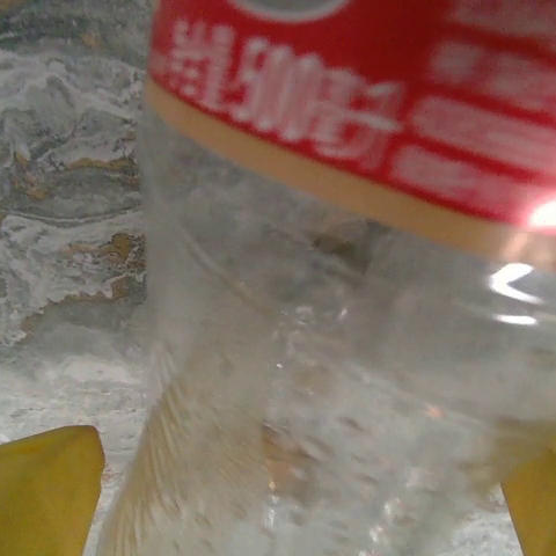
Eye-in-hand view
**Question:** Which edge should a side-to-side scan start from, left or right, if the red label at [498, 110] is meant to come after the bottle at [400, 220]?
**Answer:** left

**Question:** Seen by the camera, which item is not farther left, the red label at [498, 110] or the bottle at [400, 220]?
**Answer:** the red label

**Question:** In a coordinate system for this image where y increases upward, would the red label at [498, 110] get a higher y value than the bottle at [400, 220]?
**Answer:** yes

